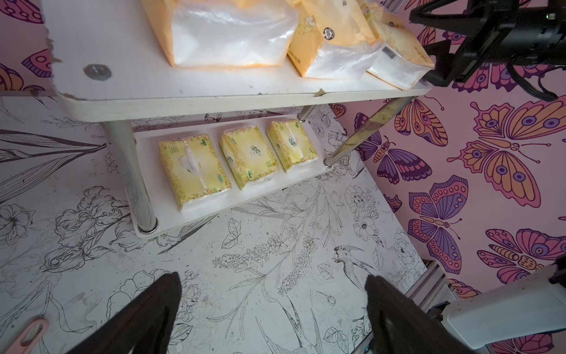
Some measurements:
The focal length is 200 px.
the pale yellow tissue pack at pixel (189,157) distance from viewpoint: 36.1 centimeters.
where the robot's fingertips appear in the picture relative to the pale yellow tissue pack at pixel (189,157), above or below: Below.
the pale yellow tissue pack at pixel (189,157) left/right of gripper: Left.
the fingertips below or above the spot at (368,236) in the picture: Below.
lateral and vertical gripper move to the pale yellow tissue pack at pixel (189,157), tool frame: Left: 15.3 centimeters, down: 5.1 centimeters.
